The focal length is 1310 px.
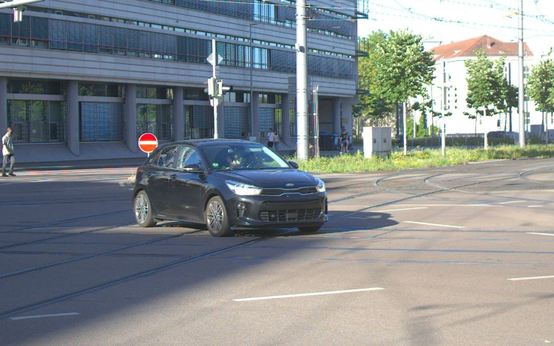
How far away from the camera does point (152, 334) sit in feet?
32.5

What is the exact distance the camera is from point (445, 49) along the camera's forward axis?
59.9 metres

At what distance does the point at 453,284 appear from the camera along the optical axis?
12870 mm

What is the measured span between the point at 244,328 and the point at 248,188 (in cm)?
904

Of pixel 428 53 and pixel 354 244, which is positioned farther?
pixel 428 53

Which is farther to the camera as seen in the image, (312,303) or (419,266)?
(419,266)

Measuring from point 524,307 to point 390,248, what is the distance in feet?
18.9

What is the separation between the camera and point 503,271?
14.0 meters

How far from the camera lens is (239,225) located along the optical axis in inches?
753

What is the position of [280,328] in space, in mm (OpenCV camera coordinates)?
(27, 1198, 10150)

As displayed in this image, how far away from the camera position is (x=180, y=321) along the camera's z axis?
10.6 m

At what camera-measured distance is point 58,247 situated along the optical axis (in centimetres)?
1760

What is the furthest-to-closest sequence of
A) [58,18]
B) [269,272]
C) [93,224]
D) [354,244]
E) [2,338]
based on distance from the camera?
[58,18] > [93,224] > [354,244] > [269,272] > [2,338]

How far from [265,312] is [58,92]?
5687 centimetres

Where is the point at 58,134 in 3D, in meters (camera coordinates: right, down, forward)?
(-11.22, -1.98, 67.03)

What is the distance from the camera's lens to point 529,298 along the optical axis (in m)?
11.7

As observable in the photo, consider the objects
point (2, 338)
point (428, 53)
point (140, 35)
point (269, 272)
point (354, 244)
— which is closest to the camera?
point (2, 338)

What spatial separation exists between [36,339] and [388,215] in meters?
14.2

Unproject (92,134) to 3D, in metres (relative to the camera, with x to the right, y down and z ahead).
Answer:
(-9.88, -2.04, 69.83)

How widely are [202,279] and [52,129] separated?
5364 cm

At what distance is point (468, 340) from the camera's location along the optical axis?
9.36m

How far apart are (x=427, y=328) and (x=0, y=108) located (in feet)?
181

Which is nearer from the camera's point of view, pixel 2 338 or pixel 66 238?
pixel 2 338
